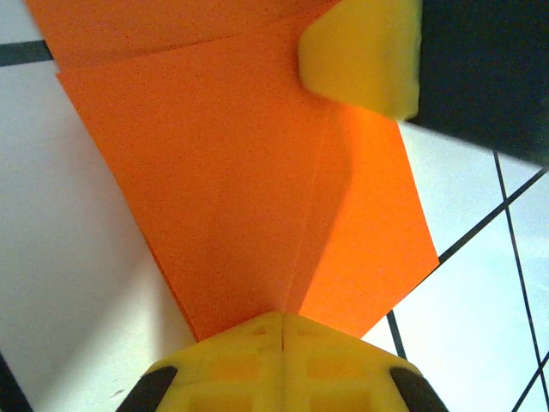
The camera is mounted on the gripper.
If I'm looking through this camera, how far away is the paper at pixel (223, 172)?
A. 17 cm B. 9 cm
B.
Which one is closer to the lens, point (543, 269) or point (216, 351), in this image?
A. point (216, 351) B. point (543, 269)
A.
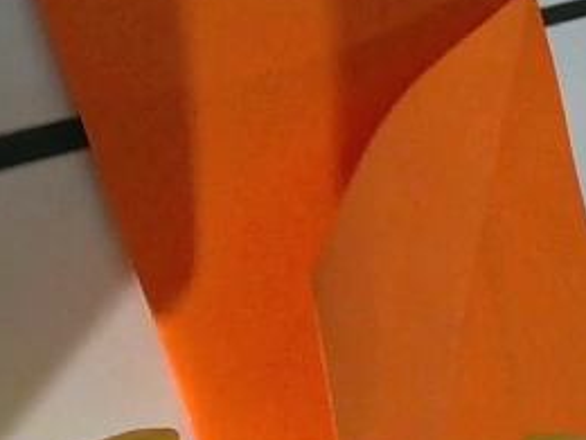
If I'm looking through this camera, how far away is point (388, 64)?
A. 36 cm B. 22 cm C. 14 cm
C.
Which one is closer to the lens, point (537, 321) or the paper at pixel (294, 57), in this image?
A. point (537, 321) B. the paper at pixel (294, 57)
B.
